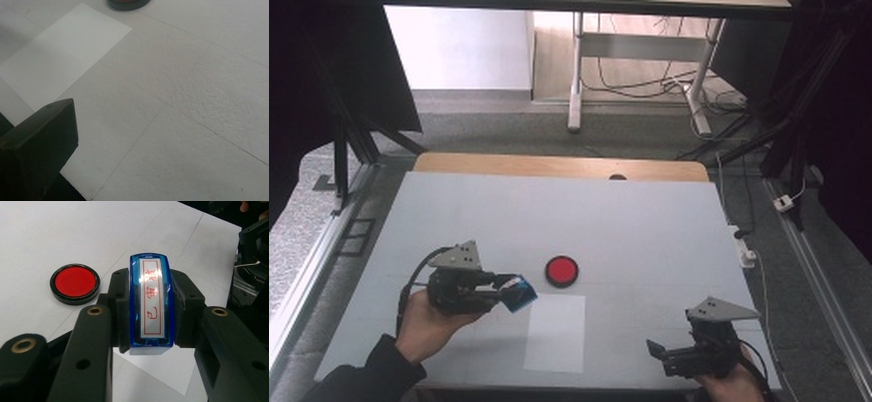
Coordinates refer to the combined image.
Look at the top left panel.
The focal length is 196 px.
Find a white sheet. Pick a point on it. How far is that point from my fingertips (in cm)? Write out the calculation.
Where the fingertips would meet: at (170, 104), depth ≈ 11.2 cm
White sheet: at (61, 53), depth ≈ 24.2 cm
Forward = object depth − fingertip depth = 24.2 − 11.2 = 13.0 cm
Right of the fingertips ≈ -12.5 cm
Down from the fingertips ≈ -5.6 cm
Distance = √(forward² + right² + down²) = √(13.0² + (-12.5)² + (-5.6)²) = 18.9 cm
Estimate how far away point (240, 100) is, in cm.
18.5
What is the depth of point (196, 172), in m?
0.16
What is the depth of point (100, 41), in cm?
24.5
